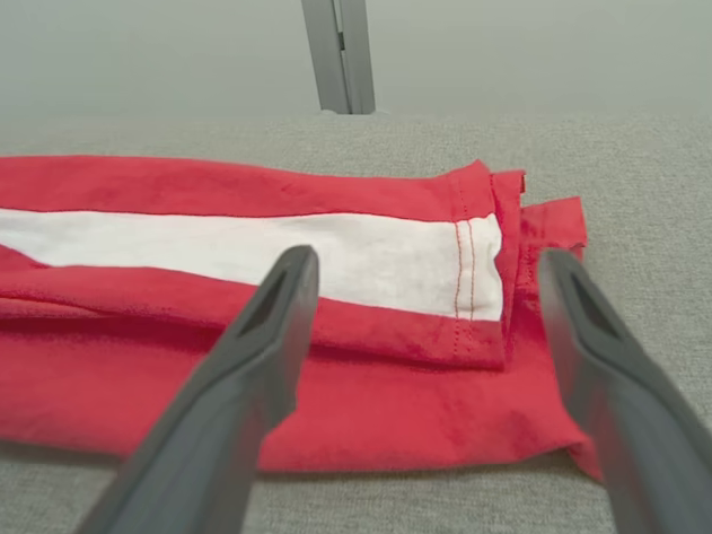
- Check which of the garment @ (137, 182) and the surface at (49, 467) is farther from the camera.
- Probably the garment @ (137, 182).
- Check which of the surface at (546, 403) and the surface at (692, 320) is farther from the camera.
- Probably the surface at (692, 320).
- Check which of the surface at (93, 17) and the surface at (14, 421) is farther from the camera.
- Probably the surface at (93, 17).
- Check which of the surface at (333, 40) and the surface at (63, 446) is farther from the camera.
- Probably the surface at (333, 40).
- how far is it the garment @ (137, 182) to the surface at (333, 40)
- The distance is about 50 centimeters.
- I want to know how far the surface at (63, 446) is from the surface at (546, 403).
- Roughly 16 centimeters in a straight line.
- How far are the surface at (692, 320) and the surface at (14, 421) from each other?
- roughly 26 centimeters
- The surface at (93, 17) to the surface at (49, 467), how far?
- I'd say 67 centimeters.
